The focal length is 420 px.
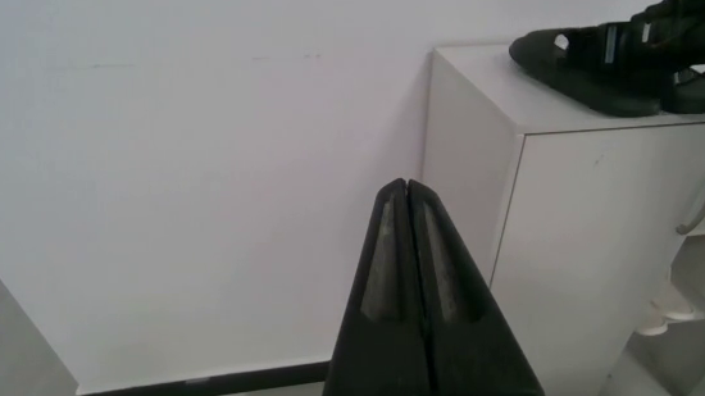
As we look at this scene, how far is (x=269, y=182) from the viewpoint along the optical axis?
689 millimetres

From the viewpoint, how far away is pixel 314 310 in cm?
87.7

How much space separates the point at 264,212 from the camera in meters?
0.719

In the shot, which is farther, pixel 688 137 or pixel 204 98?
pixel 204 98

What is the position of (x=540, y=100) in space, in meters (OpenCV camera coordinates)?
(0.193, -0.100, 0.422)

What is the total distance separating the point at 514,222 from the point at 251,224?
45.5 centimetres

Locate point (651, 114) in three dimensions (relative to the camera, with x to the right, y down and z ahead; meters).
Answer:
(0.294, -0.082, 0.396)

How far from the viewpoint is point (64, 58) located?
0.549 m

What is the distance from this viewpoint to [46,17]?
52.3cm

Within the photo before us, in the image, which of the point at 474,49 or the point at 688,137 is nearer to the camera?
the point at 688,137

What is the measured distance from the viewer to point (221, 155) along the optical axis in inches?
25.66

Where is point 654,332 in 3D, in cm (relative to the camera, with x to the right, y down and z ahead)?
(50.9, 22.7, 66.7)

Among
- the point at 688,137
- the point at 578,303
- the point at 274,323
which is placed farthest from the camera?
the point at 274,323

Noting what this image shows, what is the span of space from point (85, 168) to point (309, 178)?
330 millimetres

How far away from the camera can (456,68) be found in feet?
1.688

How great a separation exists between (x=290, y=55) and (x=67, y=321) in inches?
25.88

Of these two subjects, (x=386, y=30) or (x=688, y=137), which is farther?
(x=386, y=30)

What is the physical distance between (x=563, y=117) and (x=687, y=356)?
2.336 feet

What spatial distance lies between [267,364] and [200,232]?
1.320 feet

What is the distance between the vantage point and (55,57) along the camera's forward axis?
547mm

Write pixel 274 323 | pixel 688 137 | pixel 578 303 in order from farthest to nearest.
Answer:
pixel 274 323 → pixel 578 303 → pixel 688 137

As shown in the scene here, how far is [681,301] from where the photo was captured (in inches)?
27.98

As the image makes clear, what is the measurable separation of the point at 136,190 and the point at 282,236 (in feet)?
0.797
